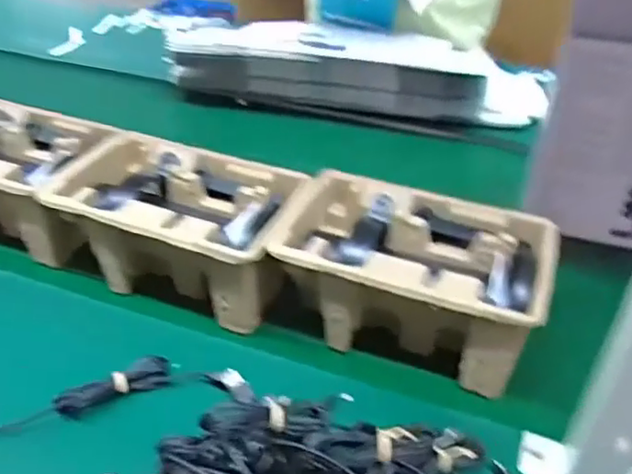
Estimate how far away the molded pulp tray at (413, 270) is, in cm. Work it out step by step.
Opposite edges: (267, 245), (548, 315)
Real span ≈ 26.8 cm
Span in pixels = sqrt((548 - 267)^2 + (315 - 245)^2) = 290 px
Focal length ≈ 620 px
Distance from the camera = focal length * real span / span in pixels = 620 * 26.8 / 290 = 57.3 cm
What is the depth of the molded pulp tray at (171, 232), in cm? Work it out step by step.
Opposite edges: (39, 201), (275, 260)
Real span ≈ 24.6 cm
Span in pixels = sqrt((275 - 39)^2 + (260 - 201)^2) = 243 px
Distance from the camera = focal length * real span / span in pixels = 620 * 24.6 / 243 = 62.8 cm
